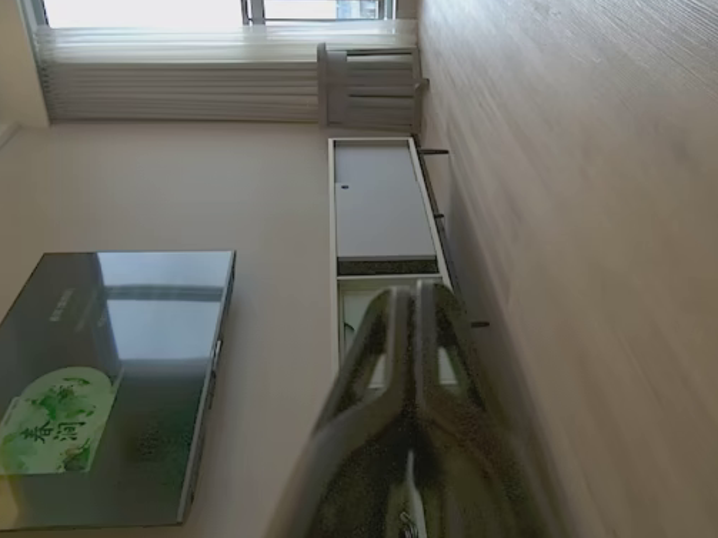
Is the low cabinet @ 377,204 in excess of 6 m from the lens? No
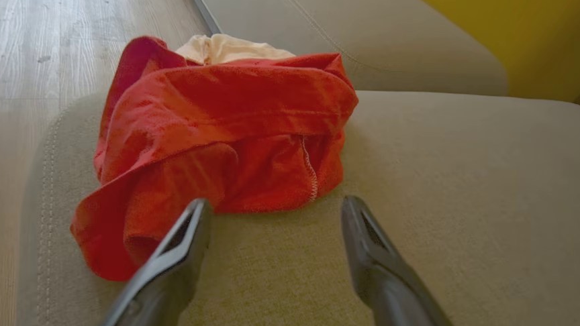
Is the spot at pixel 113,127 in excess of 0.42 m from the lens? No
